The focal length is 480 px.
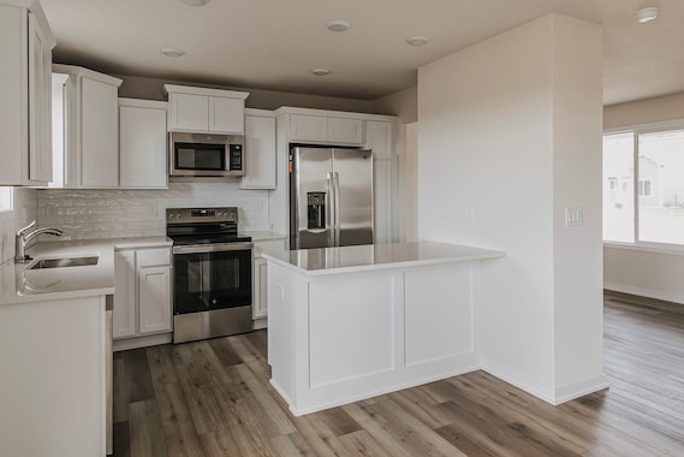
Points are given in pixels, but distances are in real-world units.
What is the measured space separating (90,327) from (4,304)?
1.04ft

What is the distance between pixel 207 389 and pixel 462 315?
1.82 metres

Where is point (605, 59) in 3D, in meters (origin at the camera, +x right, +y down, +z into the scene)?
(2.19, -1.40, 3.95)

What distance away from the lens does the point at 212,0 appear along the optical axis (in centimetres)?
276

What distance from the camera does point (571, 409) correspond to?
9.36 ft

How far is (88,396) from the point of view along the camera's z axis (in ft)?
6.58

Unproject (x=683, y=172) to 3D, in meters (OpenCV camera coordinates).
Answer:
(3.95, -0.65, 5.50)

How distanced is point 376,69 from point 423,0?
1.53m

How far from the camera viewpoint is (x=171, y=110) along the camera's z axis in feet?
14.3

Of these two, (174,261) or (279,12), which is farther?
(174,261)

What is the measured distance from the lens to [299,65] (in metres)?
4.16

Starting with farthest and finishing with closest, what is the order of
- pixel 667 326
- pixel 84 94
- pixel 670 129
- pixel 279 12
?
pixel 670 129
pixel 667 326
pixel 84 94
pixel 279 12

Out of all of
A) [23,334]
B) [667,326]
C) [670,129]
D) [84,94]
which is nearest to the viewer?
[23,334]

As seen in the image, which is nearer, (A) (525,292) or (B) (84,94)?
(A) (525,292)

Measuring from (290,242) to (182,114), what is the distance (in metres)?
1.56

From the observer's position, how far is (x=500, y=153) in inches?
129

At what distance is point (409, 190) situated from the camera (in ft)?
18.3

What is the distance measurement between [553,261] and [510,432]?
3.41ft

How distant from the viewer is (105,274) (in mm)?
2338

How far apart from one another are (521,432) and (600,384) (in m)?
0.94

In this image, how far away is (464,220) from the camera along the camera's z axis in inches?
143

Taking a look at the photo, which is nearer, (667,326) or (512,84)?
(512,84)

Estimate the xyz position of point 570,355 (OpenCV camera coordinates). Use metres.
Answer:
(1.45, 0.81, 3.04)
